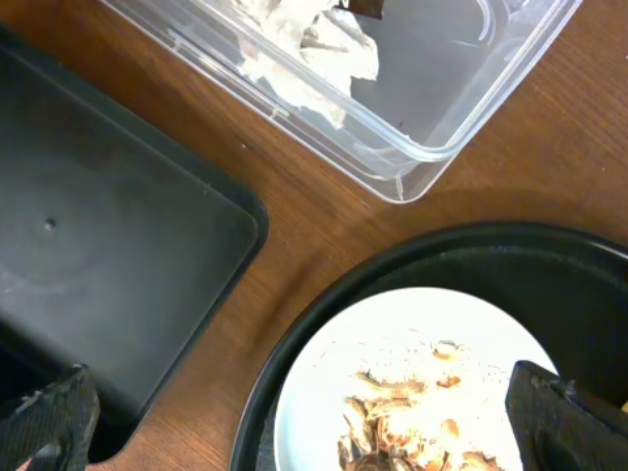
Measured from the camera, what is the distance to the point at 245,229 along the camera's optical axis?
0.953ft

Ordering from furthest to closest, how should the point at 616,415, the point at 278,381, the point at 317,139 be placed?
the point at 317,139, the point at 278,381, the point at 616,415

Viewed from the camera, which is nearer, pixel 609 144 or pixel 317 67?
pixel 317 67

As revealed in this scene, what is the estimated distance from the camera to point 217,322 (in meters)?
0.287

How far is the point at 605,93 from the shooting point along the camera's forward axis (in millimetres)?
312

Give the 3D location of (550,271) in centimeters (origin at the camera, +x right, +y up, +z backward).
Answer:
(16.2, -2.5, -29.3)

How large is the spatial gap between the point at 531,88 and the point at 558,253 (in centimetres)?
12.1

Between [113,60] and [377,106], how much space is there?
191 mm

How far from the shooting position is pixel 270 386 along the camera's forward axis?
272mm

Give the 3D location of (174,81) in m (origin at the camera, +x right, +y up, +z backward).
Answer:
(-0.099, 0.109, -0.300)

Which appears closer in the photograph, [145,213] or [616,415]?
[616,415]

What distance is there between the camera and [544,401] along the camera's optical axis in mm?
82

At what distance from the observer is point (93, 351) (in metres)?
0.281

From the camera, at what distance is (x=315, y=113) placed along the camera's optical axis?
292mm

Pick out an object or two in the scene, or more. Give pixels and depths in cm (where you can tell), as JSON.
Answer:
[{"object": "clear tub", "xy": [461, 90]}, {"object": "shallow black tray", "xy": [42, 236], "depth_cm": 28.5}, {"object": "grey-white plate", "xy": [411, 342], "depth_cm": 28.1}, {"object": "round black tray", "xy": [619, 274], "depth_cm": 28.8}]

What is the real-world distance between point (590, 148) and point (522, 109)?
5.6 cm

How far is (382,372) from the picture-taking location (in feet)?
0.917

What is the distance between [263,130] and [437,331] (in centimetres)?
18.1
